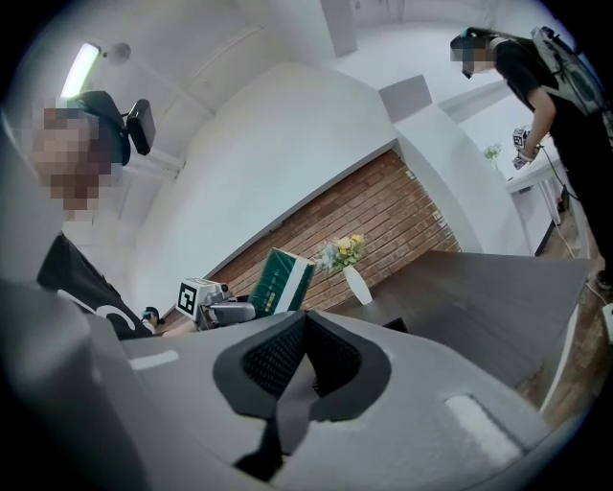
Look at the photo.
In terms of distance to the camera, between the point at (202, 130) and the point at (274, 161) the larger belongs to the point at (202, 130).
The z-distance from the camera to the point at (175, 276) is 49.6 inches.
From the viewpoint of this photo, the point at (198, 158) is 46.7 inches away.
